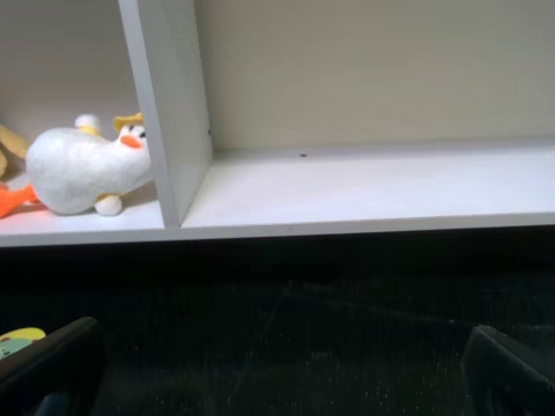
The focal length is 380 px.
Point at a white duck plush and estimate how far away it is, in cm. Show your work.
Location: (84, 168)
Opposite edges: (60, 128), (63, 214)
Span in the image = √((63 - 60)² + (214 - 128)²) = 86 px
True span ≈ 7.5 cm
Distance = focal length × true span / span in the image = 380 × 7.5 / 86 = 33.1 cm
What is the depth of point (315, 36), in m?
0.408
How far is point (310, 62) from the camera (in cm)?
42.1
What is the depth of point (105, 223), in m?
0.325
